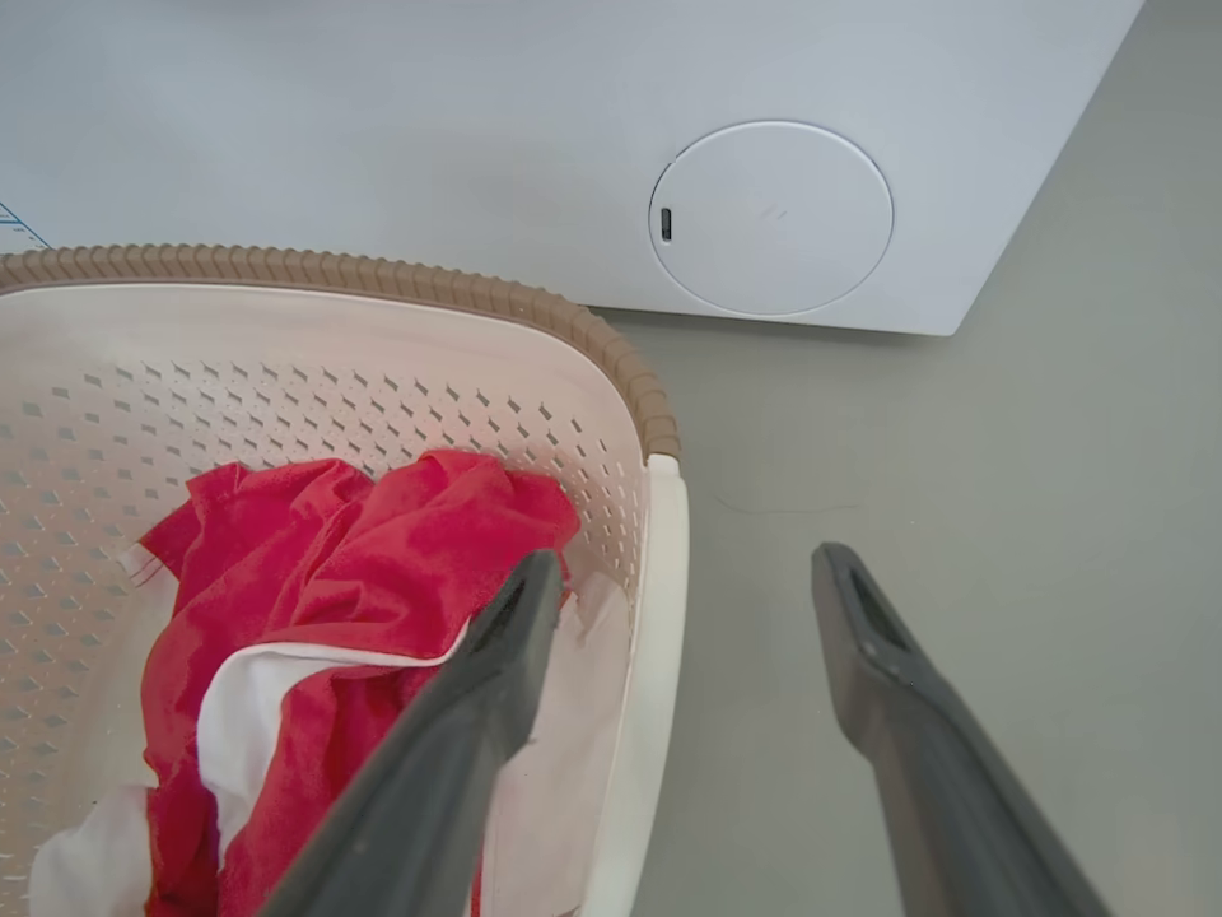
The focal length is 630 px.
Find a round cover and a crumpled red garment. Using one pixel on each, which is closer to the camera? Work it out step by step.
Round cover: at (769, 219), depth ≈ 32.1 cm
Crumpled red garment: at (371, 559), depth ≈ 20.9 cm
Comparison: 20.9 < 32.1
Closer: crumpled red garment
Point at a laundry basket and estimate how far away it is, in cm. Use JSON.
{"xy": [242, 266], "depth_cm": 21.2}
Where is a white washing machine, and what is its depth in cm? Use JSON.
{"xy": [371, 129], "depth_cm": 29.6}
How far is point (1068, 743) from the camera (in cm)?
28.3
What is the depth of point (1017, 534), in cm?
33.2
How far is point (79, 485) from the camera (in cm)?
24.0
